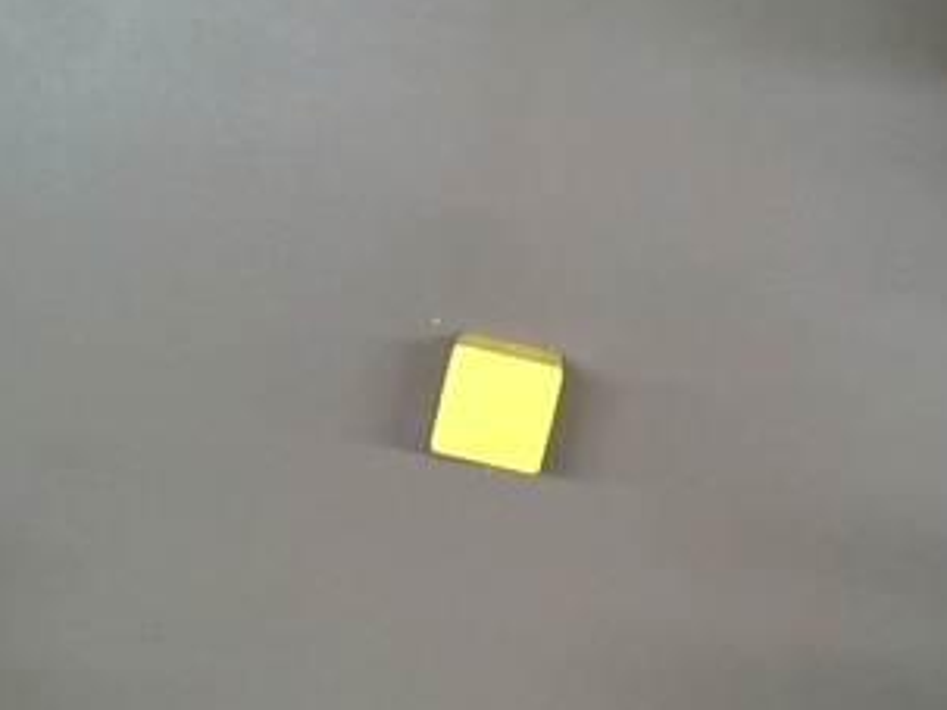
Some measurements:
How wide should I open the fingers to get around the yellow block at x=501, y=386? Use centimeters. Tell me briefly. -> Probably around 4.9 cm.
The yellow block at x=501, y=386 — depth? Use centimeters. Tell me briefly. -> Close to 52.4 cm.
